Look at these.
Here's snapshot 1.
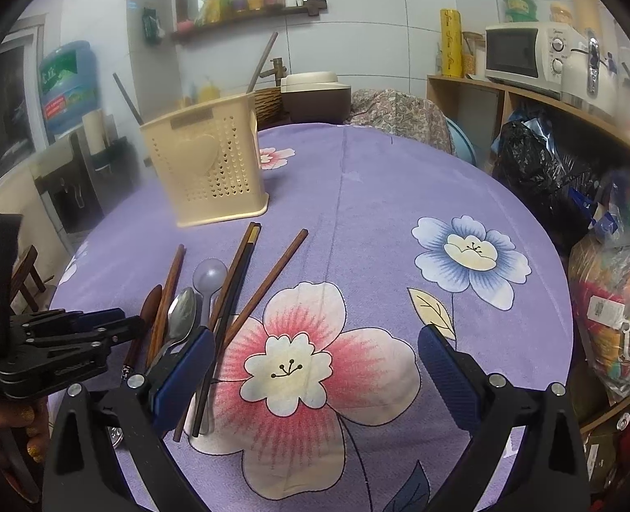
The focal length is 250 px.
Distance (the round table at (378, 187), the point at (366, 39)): 43.2 inches
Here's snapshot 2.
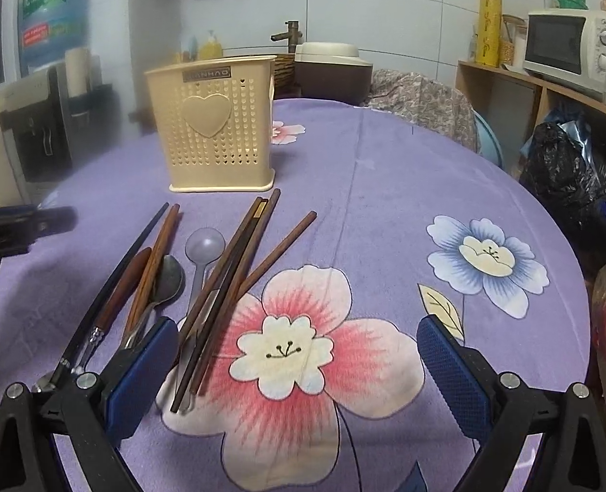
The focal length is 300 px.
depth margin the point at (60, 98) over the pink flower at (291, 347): 17.4 inches
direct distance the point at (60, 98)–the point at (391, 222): 40.9 inches
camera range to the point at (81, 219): 11.6 inches
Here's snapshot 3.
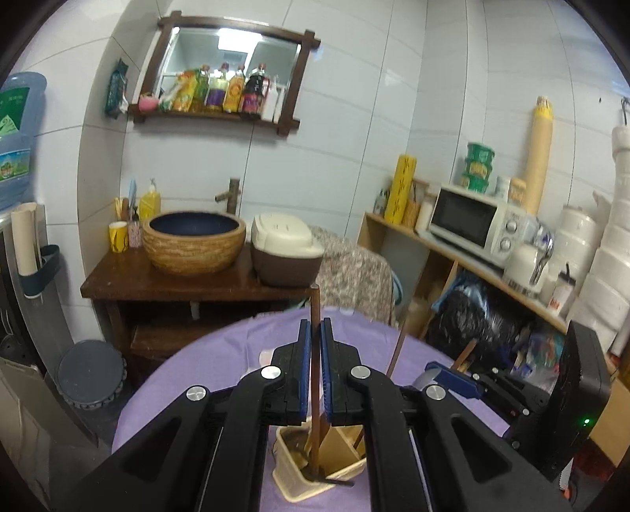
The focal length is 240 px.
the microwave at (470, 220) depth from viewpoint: 33.7 inches
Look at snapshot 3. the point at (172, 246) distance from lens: 24.0 inches
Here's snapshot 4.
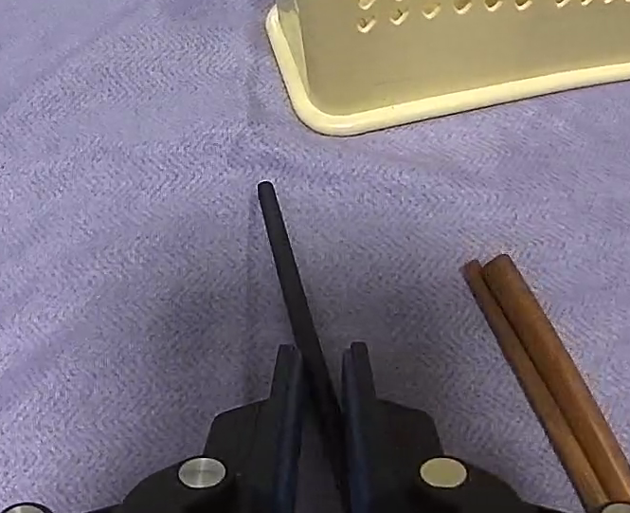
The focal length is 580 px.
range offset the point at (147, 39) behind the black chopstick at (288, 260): 1.6 inches
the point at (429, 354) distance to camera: 5.2 inches
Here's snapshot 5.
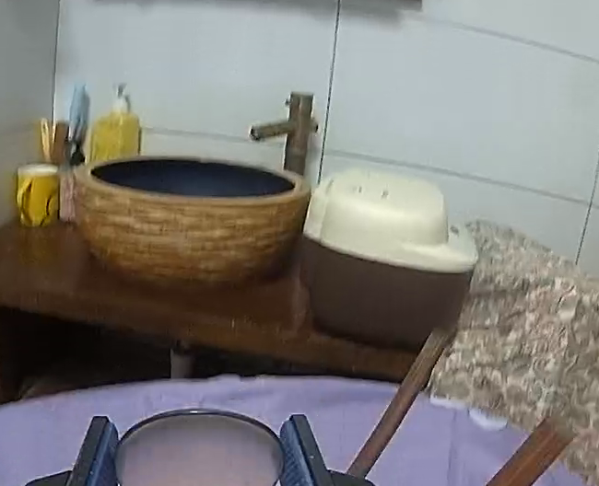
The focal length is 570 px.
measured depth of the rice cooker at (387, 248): 26.3 inches
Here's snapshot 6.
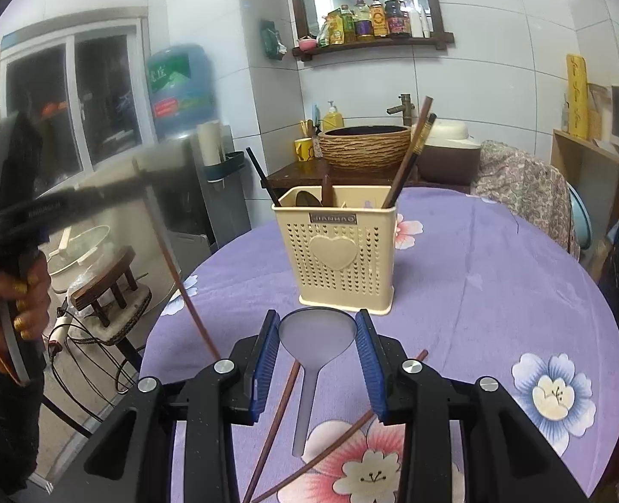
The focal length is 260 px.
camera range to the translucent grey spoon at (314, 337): 4.4 inches
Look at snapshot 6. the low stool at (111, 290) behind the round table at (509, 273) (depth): 9.2 inches
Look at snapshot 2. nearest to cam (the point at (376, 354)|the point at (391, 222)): the point at (376, 354)
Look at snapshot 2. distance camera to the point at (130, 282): 8.5 inches
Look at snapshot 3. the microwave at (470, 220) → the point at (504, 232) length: 6.9 inches
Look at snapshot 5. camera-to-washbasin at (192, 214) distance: 29.3 inches
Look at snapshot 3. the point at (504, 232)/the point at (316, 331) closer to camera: the point at (316, 331)
